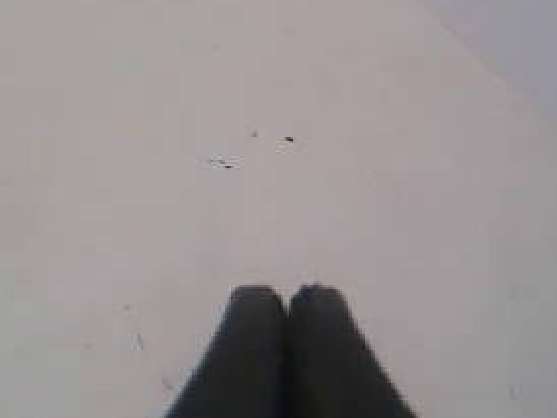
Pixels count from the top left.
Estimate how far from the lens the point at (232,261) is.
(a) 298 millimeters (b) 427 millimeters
(a)
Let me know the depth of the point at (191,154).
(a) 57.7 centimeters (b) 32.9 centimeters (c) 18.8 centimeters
(b)
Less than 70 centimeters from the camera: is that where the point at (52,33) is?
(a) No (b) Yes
(b)
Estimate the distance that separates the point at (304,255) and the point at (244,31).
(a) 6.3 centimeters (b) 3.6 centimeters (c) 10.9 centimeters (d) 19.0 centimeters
(c)
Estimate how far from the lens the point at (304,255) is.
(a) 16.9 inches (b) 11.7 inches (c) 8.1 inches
(b)
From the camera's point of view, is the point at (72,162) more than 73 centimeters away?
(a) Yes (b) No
(b)
